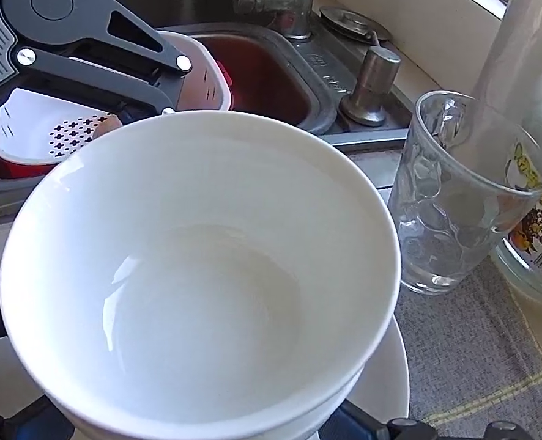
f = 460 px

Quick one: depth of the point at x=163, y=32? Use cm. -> Roughly 43.7 cm.
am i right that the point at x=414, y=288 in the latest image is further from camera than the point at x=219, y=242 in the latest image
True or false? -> true
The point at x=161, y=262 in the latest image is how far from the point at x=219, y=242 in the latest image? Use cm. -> ~2.0 cm
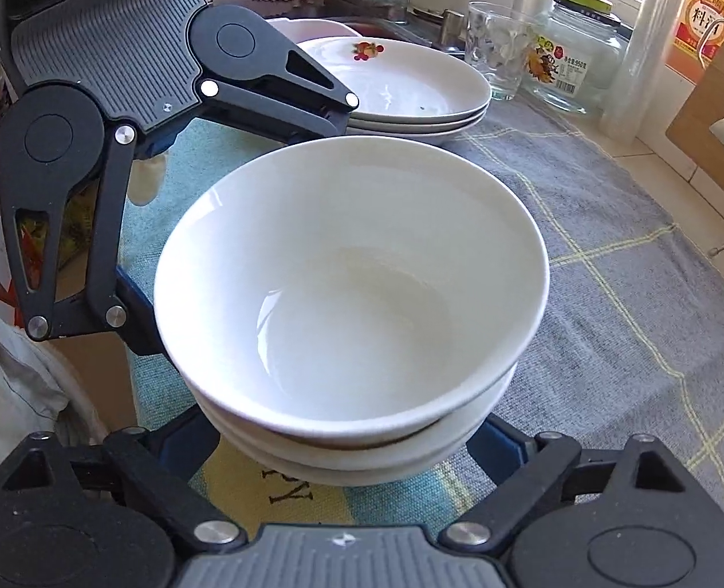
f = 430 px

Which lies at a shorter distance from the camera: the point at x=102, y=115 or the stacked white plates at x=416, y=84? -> The point at x=102, y=115, it seems.
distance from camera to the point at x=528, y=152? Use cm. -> The point at x=528, y=152 sits about 33.8 cm away.
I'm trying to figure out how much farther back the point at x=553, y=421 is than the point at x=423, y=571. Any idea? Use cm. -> 13.5 cm farther.
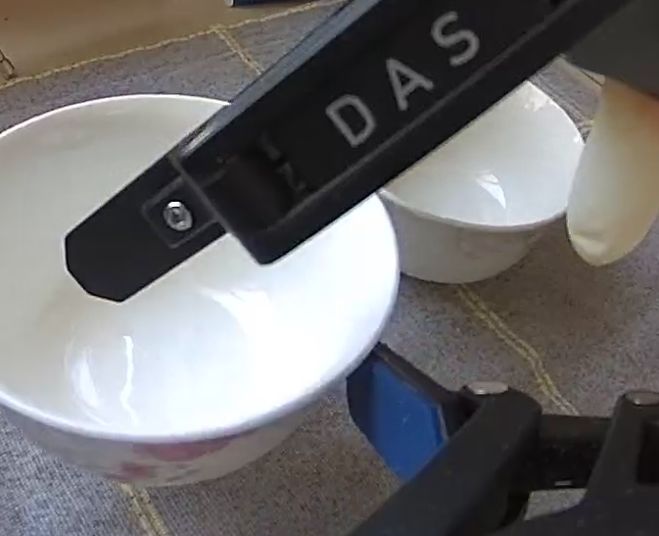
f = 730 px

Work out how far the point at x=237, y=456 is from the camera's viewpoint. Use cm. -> I'd say 13.2 cm.
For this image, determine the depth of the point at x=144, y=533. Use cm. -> Close to 20.6 cm.
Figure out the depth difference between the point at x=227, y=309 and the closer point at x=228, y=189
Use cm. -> The point at x=227, y=309 is farther by 9.2 cm.
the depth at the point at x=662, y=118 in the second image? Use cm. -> It's roughly 38.1 cm from the lens.
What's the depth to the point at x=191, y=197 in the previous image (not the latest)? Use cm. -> It's about 25.9 cm away.
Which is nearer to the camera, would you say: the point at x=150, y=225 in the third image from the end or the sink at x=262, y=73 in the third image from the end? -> The point at x=150, y=225 in the third image from the end, I think.
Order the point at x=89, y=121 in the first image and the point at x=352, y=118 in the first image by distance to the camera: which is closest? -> The closer one is the point at x=352, y=118 in the first image.
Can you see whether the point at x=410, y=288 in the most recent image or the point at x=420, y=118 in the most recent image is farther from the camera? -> The point at x=410, y=288 in the most recent image is further.
